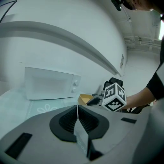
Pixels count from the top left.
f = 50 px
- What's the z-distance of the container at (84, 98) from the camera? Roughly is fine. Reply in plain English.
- The distance between the lens and the container at (84, 98) is 386 millimetres.
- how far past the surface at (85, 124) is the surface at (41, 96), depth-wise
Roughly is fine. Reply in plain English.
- The front-to-back separation from the surface at (85, 124) back to the surface at (41, 96) is 213 millimetres.
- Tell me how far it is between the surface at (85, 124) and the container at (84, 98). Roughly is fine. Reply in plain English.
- In the real scene, the surface at (85, 124) and the container at (84, 98) are separated by 319 millimetres, point to point.
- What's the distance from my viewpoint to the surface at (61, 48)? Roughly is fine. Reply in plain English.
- The image puts the surface at (61, 48) at a depth of 557 millimetres.
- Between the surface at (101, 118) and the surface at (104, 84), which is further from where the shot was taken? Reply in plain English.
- Of the surface at (104, 84) and the surface at (101, 118), the one sitting further away is the surface at (104, 84).
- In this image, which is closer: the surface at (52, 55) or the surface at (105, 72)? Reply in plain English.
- Out of the surface at (52, 55) and the surface at (105, 72), closest to the camera is the surface at (52, 55).
